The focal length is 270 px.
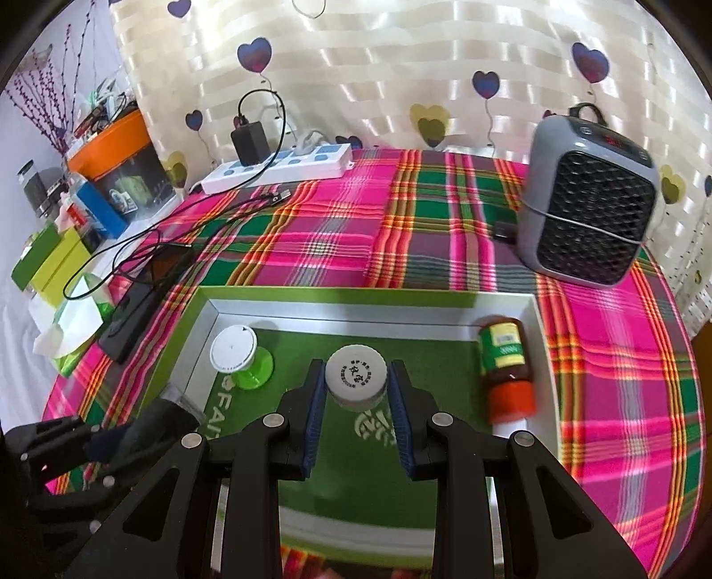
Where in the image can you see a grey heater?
(587, 205)

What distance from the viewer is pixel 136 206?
1.302ft

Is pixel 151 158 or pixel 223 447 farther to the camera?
pixel 151 158

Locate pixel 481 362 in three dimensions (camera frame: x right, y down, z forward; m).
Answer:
(0.073, 0.037, 0.141)

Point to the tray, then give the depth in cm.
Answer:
(369, 299), 17.1 cm

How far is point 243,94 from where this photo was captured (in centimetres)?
35.2

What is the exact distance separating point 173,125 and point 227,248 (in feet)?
1.069

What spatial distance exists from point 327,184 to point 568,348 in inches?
12.63

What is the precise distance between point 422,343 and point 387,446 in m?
0.070

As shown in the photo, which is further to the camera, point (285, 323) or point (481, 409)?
point (285, 323)

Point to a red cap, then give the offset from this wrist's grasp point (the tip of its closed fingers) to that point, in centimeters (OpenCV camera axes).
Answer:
[511,402], offset (7.8, 1.6, -1.5)

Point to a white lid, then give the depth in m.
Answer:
[356,373], 0.113 m

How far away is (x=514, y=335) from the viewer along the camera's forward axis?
5.17 inches

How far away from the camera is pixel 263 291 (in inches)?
7.17

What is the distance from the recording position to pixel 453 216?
258mm

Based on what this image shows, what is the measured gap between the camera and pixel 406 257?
22.4 cm

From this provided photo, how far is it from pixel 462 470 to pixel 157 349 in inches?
10.12

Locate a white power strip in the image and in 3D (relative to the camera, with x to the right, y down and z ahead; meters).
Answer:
[280,171], at (-0.106, -0.182, 0.354)

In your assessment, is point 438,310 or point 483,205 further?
point 483,205

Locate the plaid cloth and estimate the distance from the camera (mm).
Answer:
(337,249), 244 mm

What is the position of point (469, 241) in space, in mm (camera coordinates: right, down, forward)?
(102, -51, 225)

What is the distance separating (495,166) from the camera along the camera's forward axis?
32.9 centimetres

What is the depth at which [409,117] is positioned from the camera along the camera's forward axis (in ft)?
1.129
